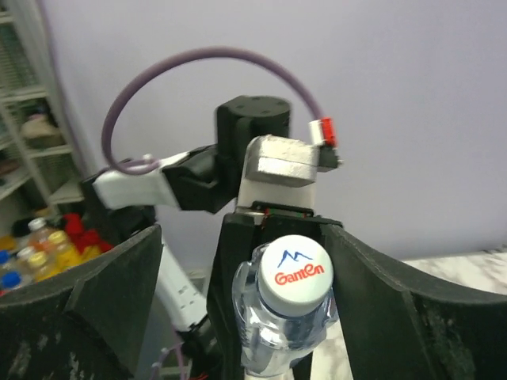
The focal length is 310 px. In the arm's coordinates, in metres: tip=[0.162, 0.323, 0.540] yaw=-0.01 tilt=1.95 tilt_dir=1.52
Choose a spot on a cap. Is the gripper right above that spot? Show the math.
Cap: pixel (295, 272)
Where the gripper would land: (249, 267)
Offset right in the image ≈ 0.022 m
Offset up in the image ≈ -0.027 m
Image right, in the arm's axes = (cos(yaw), sin(yaw)) = (cos(-0.01), sin(-0.01)) = (1.000, -0.010)
Image up, in the arm's axes = (-sin(yaw), cos(yaw)) = (0.010, 1.000)
Move = offset right · image right + offset up · image up = 0.022 · (1.000, -0.010) + (-0.027) · (0.010, 1.000) = (0.022, -0.027) m
Target = tip + move = (0.162, 0.323) + (0.022, -0.027) = (0.184, 0.296) m
Distance to move = √(0.022² + (-0.027)²) = 0.035 m
Lined up (within 0.02 m)? 0.035 ≥ 0.02, so no
